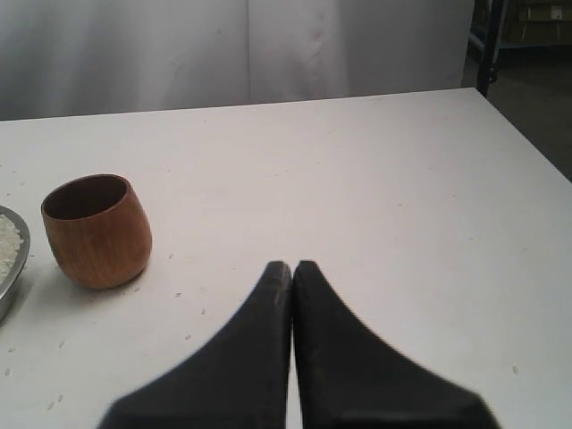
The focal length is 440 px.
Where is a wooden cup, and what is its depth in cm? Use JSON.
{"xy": [96, 223], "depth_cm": 33.0}
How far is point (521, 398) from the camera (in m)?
0.276
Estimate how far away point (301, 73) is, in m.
0.801
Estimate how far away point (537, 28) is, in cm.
265.0
